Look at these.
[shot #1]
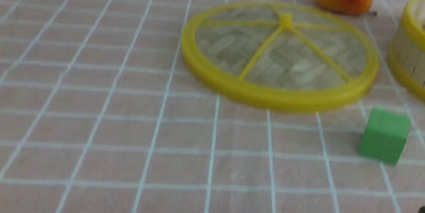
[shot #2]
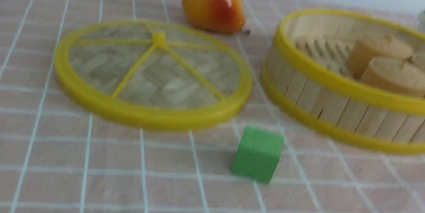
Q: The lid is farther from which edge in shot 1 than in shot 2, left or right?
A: Left.
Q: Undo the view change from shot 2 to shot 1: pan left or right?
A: Right.
